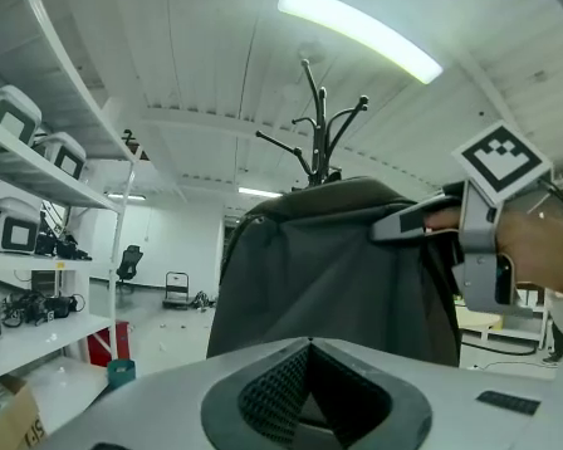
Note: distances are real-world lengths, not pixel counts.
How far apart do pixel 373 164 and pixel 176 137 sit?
119.05 inches

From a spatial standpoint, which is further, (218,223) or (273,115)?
(218,223)

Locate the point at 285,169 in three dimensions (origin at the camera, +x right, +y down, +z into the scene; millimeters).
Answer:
(68, -995, 3344)

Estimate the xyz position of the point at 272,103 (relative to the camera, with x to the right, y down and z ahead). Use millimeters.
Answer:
(-130, -1381, 2015)

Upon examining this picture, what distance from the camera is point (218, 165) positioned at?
3.43 meters

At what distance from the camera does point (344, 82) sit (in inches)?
62.51

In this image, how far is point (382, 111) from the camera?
5.944 feet

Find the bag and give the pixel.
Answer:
(327, 267)

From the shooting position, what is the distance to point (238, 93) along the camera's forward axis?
6.260 feet

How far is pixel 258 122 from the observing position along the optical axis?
2328 millimetres

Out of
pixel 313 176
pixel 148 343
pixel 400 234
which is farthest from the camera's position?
pixel 148 343

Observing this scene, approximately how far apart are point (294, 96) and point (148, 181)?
4169 mm

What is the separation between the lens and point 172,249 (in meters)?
4.32

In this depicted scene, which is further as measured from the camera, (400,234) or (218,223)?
(218,223)

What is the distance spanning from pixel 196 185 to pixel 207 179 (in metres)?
0.28

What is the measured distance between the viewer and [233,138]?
268.2 cm

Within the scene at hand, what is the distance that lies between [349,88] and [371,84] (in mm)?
213

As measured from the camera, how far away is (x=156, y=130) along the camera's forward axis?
2.41 m
